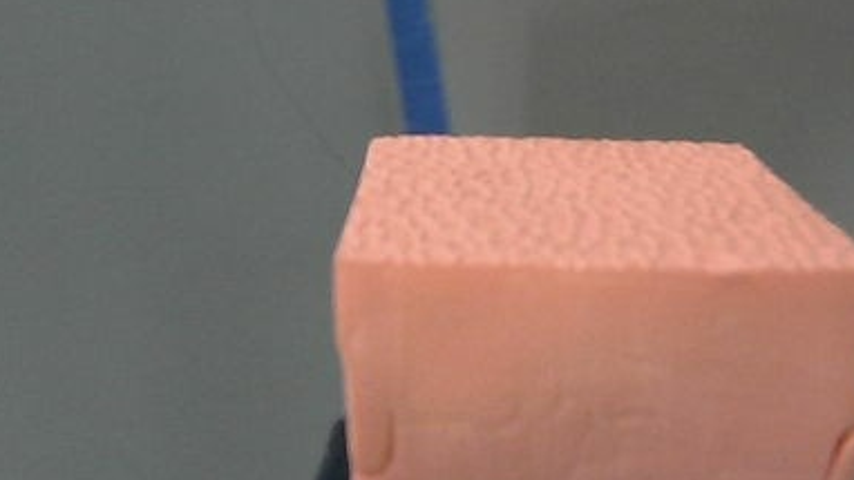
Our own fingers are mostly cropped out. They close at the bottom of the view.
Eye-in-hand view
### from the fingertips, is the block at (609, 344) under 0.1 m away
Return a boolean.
True

